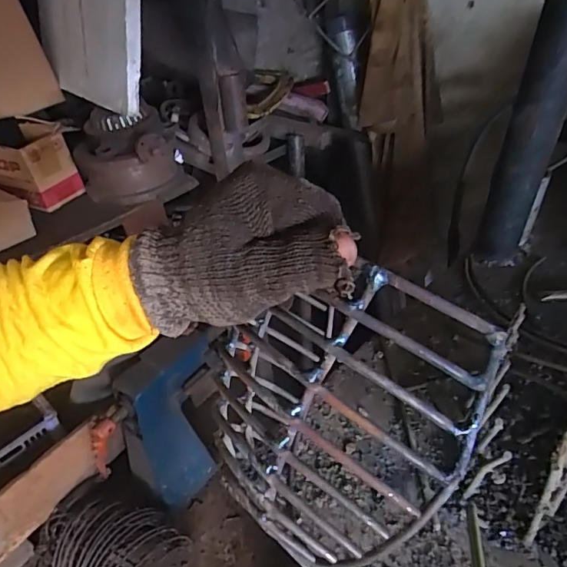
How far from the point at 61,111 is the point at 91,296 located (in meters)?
1.163

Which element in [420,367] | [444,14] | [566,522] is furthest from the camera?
[444,14]

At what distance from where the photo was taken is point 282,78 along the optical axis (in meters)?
1.316

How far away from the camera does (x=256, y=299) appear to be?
24.1 cm

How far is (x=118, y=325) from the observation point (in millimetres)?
281

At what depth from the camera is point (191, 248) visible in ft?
0.824

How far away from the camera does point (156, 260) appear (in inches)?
10.65

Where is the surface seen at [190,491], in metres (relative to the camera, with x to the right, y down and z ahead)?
(-0.254, 0.566, 1.310)

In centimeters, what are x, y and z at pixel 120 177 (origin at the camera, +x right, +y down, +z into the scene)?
(-35.7, -23.3, 104.6)

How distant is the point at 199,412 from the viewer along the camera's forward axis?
1.608 meters

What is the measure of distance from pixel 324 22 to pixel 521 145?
722 millimetres

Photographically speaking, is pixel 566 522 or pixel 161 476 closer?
pixel 566 522

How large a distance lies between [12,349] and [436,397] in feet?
1.152

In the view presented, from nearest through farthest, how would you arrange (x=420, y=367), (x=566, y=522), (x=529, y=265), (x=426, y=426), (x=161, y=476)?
1. (x=566, y=522)
2. (x=426, y=426)
3. (x=420, y=367)
4. (x=529, y=265)
5. (x=161, y=476)

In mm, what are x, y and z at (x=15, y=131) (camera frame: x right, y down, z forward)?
(-616, -349, 1098)

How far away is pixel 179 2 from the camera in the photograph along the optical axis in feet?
3.703

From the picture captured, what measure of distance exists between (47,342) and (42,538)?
3.887 feet

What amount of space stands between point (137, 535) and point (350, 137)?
1074mm

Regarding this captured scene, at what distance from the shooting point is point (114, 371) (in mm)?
1182

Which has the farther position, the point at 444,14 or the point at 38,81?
the point at 38,81

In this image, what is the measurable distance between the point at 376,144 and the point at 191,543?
3.505 feet

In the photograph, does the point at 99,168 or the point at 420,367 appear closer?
the point at 420,367

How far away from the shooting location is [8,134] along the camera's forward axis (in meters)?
1.099
